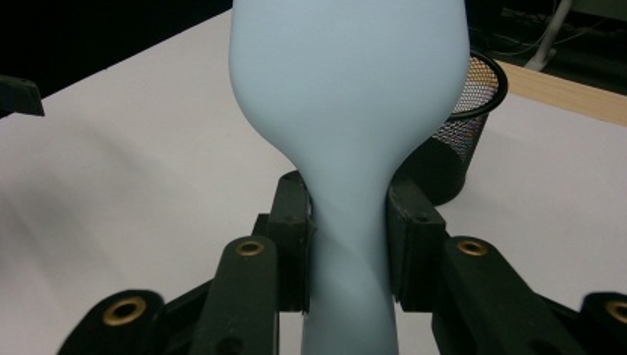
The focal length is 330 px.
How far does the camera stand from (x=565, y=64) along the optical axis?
144.0 centimetres

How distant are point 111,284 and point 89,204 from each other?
9.2 centimetres

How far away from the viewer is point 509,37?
1606mm

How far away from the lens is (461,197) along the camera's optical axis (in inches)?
10.68

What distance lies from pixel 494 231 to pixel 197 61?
16.13 inches

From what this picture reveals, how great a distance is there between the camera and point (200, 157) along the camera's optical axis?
32.6 cm

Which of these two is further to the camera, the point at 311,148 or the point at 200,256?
the point at 200,256

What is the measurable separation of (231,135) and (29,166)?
20.8 centimetres

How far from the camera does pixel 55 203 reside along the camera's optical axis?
0.985 feet

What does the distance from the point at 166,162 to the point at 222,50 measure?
0.214 m

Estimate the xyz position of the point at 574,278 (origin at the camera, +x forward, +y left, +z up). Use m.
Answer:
(0.222, -0.178, -0.069)

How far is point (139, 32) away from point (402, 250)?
3.227 ft

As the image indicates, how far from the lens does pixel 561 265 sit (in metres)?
0.228

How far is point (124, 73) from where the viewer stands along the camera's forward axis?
440mm

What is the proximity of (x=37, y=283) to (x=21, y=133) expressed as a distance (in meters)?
0.212

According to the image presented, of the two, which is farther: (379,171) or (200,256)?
(200,256)

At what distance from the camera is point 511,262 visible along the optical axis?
0.762 ft

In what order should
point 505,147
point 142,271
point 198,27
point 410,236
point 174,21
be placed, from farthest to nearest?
1. point 174,21
2. point 198,27
3. point 505,147
4. point 142,271
5. point 410,236

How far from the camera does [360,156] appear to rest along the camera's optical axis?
85mm

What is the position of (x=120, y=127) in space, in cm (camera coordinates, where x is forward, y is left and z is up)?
(36.5, 21.6, 5.6)

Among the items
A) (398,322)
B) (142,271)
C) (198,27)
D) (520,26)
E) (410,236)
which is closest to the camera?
(410,236)

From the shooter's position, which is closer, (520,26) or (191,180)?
(191,180)

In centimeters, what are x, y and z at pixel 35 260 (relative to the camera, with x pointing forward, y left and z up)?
(26.3, 22.3, -6.7)
